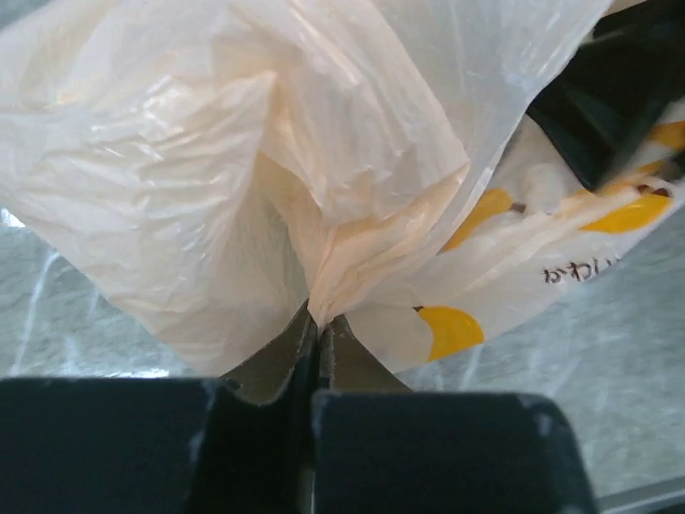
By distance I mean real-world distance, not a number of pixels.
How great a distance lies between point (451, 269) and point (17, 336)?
260 millimetres

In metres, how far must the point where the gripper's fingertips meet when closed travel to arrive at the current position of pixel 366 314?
0.12

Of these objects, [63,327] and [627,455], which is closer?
[63,327]

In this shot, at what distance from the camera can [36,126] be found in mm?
233

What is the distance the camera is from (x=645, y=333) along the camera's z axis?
0.35 metres

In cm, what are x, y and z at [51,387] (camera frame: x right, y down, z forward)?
(-2.4, 1.0, 3.4)

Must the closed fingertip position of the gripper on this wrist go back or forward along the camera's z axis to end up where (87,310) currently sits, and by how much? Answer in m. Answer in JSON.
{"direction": "forward", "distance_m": 0.094}

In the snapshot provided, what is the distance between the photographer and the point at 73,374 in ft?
0.79

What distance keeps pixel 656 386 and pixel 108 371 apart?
1.393 ft

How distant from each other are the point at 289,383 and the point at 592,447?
0.36 metres

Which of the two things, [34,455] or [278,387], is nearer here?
[34,455]

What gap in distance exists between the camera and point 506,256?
0.28 m

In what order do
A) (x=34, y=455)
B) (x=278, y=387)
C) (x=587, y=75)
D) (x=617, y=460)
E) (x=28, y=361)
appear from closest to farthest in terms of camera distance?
(x=34, y=455)
(x=278, y=387)
(x=587, y=75)
(x=28, y=361)
(x=617, y=460)

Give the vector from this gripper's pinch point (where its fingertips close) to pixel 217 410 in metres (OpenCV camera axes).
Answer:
(-0.005, -0.004, -0.111)

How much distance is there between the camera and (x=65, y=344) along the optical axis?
24.0cm

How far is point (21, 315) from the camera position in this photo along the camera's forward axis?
0.770 ft

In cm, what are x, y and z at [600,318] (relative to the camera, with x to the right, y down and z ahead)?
(21.3, 4.8, 34.0)

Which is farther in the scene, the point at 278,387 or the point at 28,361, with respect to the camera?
the point at 28,361

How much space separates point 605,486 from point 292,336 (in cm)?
36.7

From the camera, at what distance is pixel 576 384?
13.11 inches

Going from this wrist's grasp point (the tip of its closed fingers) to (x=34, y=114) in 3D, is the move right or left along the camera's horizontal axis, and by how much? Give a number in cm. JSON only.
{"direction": "left", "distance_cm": 16.6}

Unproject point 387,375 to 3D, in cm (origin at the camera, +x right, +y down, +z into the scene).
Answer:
(0.9, 2.2, 8.1)

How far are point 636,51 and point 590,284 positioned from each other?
0.22 metres

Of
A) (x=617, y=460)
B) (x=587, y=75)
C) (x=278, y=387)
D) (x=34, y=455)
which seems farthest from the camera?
(x=617, y=460)

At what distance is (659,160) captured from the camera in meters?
0.19

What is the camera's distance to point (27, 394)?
1.31 inches

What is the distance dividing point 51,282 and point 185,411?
257 millimetres
